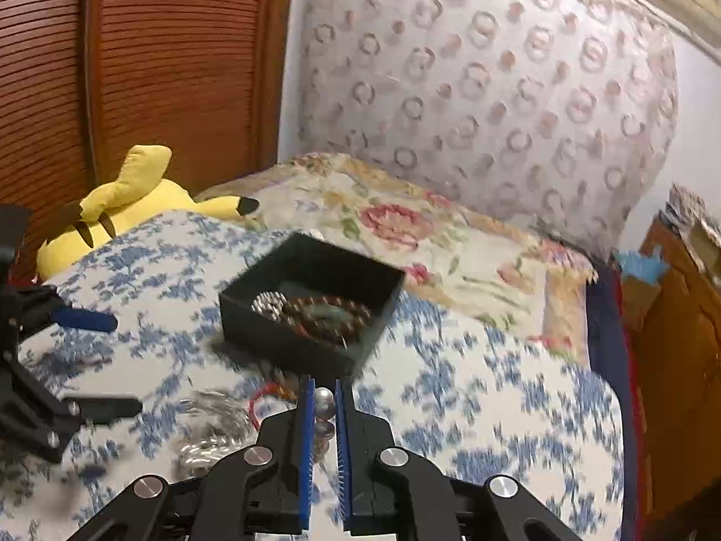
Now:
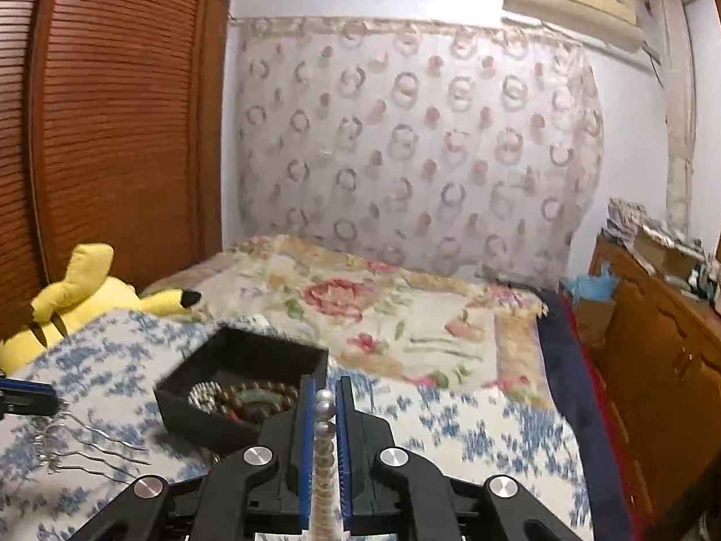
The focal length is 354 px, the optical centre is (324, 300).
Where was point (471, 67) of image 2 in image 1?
[553, 20]
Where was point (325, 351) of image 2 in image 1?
[402, 272]
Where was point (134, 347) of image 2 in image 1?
[192, 250]
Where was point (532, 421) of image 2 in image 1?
[585, 384]
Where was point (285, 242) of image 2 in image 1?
[345, 161]
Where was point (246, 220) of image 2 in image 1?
[304, 135]
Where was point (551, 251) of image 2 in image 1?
[607, 220]
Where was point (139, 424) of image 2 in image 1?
[194, 330]
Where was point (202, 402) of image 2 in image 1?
[266, 312]
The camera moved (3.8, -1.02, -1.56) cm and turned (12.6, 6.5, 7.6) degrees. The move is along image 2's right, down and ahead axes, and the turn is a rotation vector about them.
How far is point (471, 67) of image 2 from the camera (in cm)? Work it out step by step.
In image 1: (553, 20)
Lens distortion: too large to triangulate
Estimated depth: about 154.0 cm
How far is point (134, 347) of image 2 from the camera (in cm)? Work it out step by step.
In image 1: (192, 250)
Lens distortion: too large to triangulate
Estimated depth: about 42.6 cm
